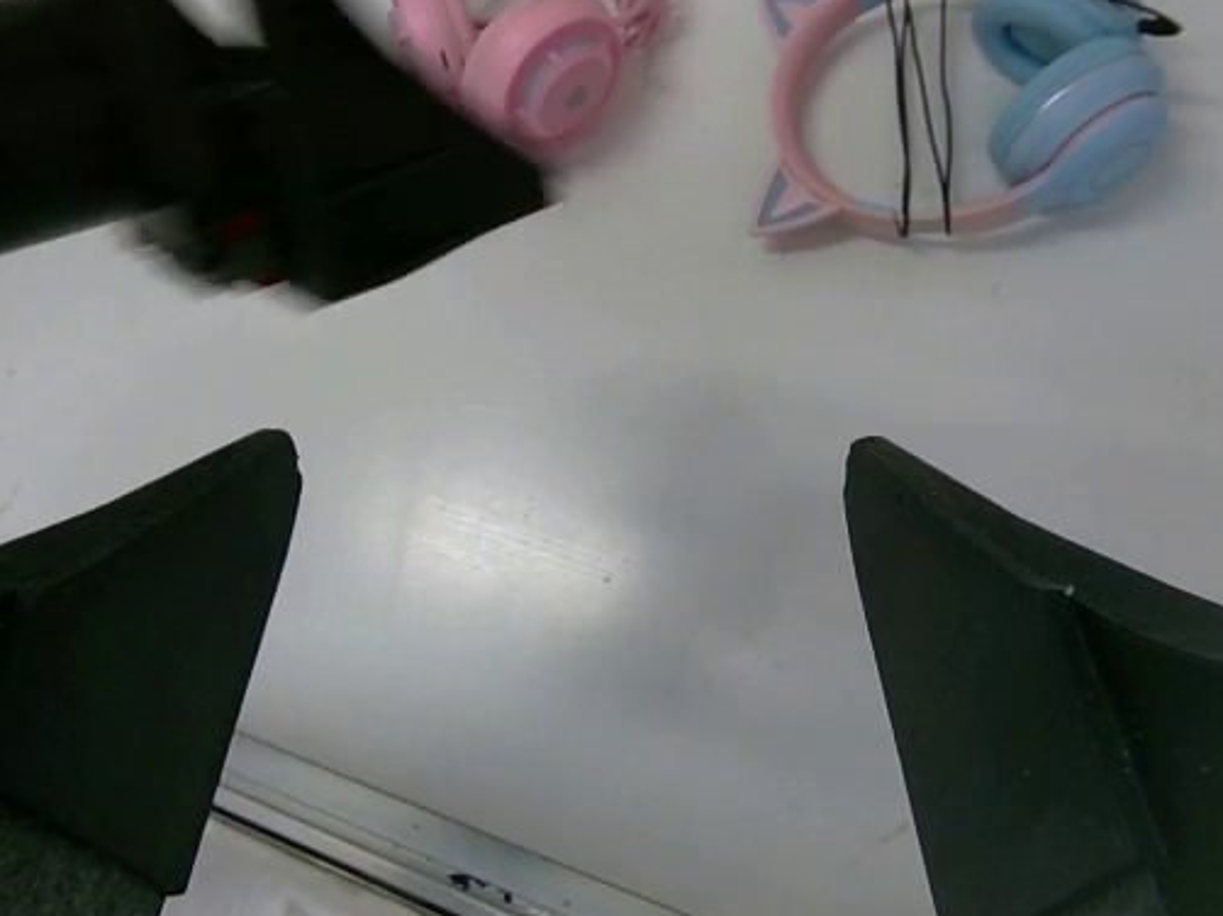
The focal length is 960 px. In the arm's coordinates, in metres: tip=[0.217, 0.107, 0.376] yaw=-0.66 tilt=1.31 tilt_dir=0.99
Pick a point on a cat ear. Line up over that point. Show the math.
Cat ear: at (785, 210)
Going straight down, the gripper lands at: (812, 670)
Error right in the image ≈ 0.005 m (measured parallel to the ground, though from here the point appears left of the landing spot)
Error up in the image ≈ 0.258 m
Image right, in the arm's axes = (cos(yaw), sin(yaw)) = (cos(-0.66), sin(-0.66)) = (0.790, -0.613)
Image up, in the arm's axes = (-sin(yaw), cos(yaw)) = (0.613, 0.790)
Move = error right × image right + error up × image up = 0.005 × (0.790, -0.613) + 0.258 × (0.613, 0.790) = (0.162, 0.201) m
New position = tip + move = (0.217, 0.107) + (0.162, 0.201) = (0.379, 0.308) m
Length of the move = √(0.162² + 0.201²) = 0.258 m
Already lined up (within 0.02 m)? 0.258 ≥ 0.02, so no
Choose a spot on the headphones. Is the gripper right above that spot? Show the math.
Headphones: at (537, 71)
Going straight down, the gripper lands at: (812, 670)
Error right in the image ≈ -0.123 m
Error up in the image ≈ 0.323 m
Image right, in the arm's axes = (cos(yaw), sin(yaw)) = (cos(-0.66), sin(-0.66)) = (0.790, -0.613)
Image up, in the arm's axes = (-sin(yaw), cos(yaw)) = (0.613, 0.790)
Move = error right × image right + error up × image up = -0.123 × (0.790, -0.613) + 0.323 × (0.613, 0.790) = (0.101, 0.331) m
New position = tip + move = (0.217, 0.107) + (0.101, 0.331) = (0.318, 0.438) m
Length of the move = √(0.101² + 0.331²) = 0.346 m
Lined up (within 0.02 m)? 0.346 ≥ 0.02, so no
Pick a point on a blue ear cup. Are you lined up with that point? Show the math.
Blue ear cup: at (1082, 125)
Going straight down, the gripper lands at: (812, 670)
Error right in the image ≈ 0.156 m
Error up in the image ≈ 0.240 m
Image right, in the arm's axes = (cos(yaw), sin(yaw)) = (cos(-0.66), sin(-0.66)) = (0.790, -0.613)
Image up, in the arm's axes = (-sin(yaw), cos(yaw)) = (0.613, 0.790)
Move = error right × image right + error up × image up = 0.156 × (0.790, -0.613) + 0.240 × (0.613, 0.790) = (0.270, 0.094) m
New position = tip + move = (0.217, 0.107) + (0.270, 0.094) = (0.487, 0.201) m
Length of the move = √(0.270² + 0.094²) = 0.286 m
Lined up (within 0.02 m)? 0.286 ≥ 0.02, so no
